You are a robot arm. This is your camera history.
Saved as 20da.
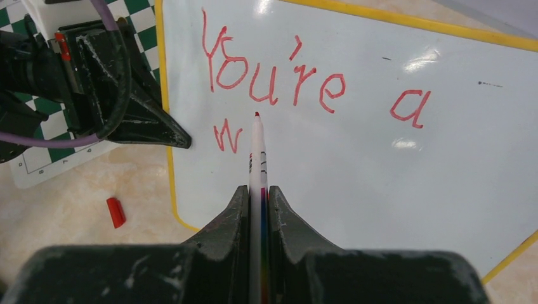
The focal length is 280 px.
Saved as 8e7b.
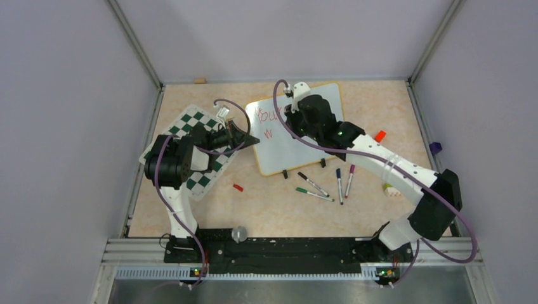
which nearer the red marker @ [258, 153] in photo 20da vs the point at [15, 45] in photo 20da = the red marker @ [258, 153] in photo 20da
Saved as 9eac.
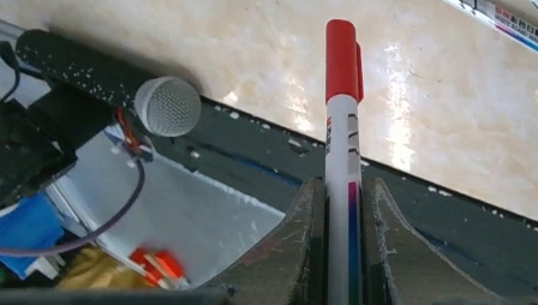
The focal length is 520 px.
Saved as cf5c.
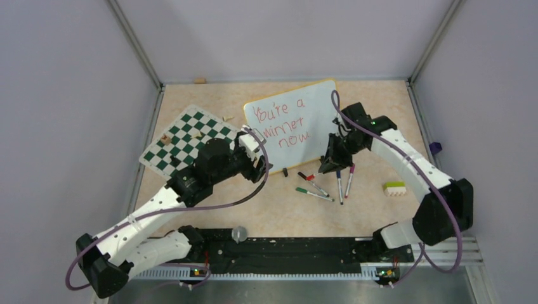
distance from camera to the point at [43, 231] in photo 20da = 378 mm
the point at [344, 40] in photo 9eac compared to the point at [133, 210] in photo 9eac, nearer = the point at [344, 40] in photo 9eac
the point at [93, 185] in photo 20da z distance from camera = 389 mm
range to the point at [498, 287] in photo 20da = 339 mm
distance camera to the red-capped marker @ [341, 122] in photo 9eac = 159 mm
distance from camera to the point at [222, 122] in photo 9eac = 476 mm
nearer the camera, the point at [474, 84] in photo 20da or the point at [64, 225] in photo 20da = the point at [474, 84] in photo 20da
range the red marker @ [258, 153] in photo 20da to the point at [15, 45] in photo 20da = 259 mm
